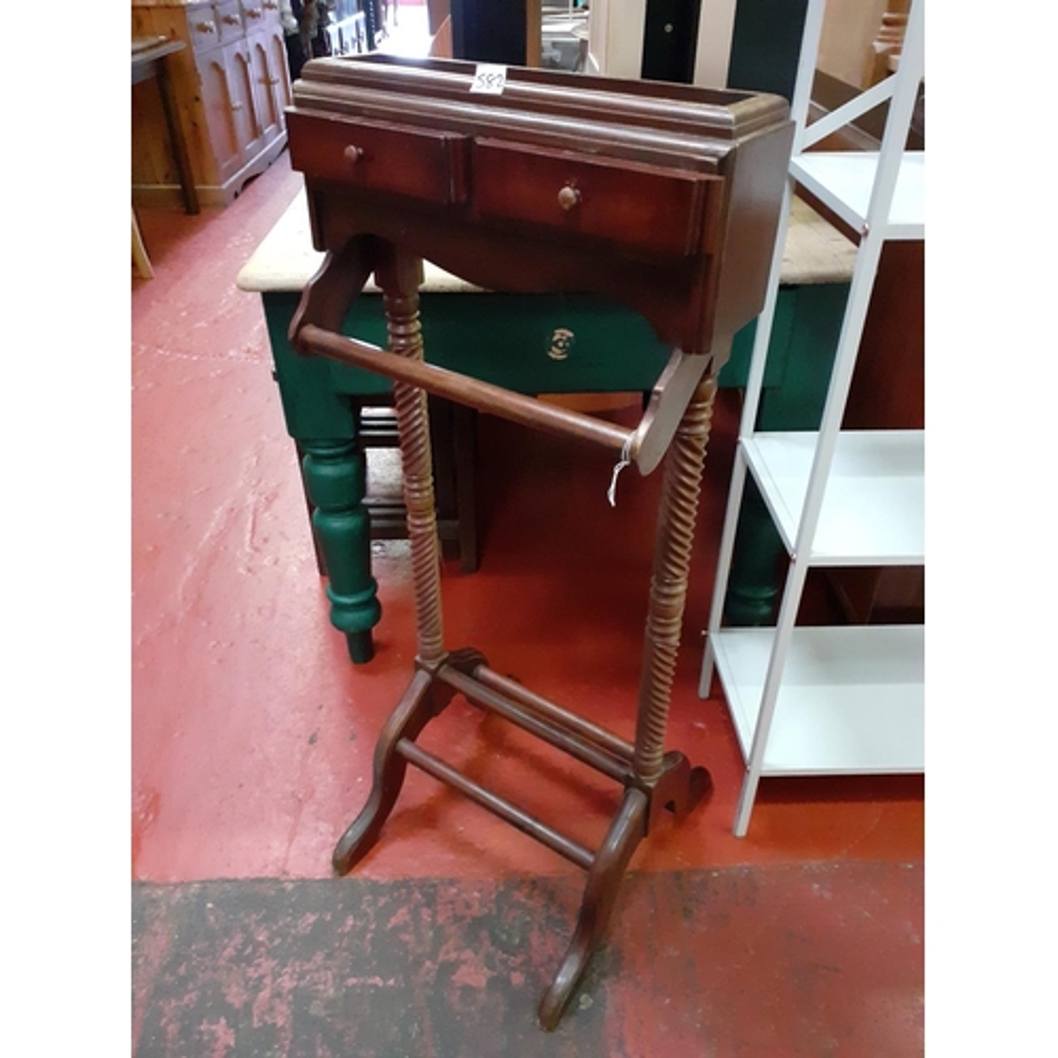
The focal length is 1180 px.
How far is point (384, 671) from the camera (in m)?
1.93
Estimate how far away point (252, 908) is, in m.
1.58
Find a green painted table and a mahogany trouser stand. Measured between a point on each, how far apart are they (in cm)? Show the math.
Green painted table: pixel (530, 367), depth ≈ 163.0 cm
Mahogany trouser stand: pixel (460, 227), depth ≈ 125.3 cm
Offset in the image plane ≈ 12.2 cm
Depth offset = 163.0 - 125.3 = 37.7 cm
Total distance = √(offset in the image plane² + depth offset²) = √(12.2² + 37.7²) = 39.6 cm
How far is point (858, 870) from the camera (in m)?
1.62
